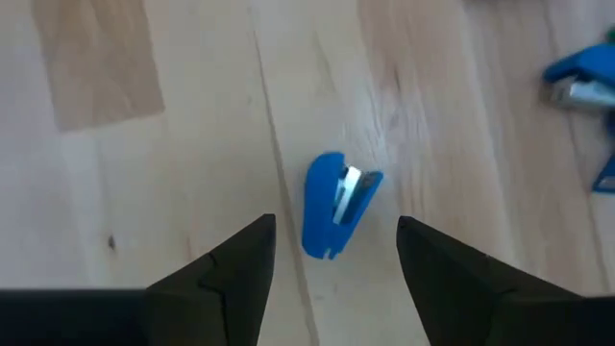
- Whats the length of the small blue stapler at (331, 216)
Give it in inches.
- 1.4 in.
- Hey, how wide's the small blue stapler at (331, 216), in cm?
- 2.3 cm.
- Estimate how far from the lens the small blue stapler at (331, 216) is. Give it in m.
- 0.114 m.
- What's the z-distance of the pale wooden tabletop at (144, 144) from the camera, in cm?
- 13.1 cm.
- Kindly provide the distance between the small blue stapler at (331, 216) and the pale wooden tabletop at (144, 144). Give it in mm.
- 84 mm.
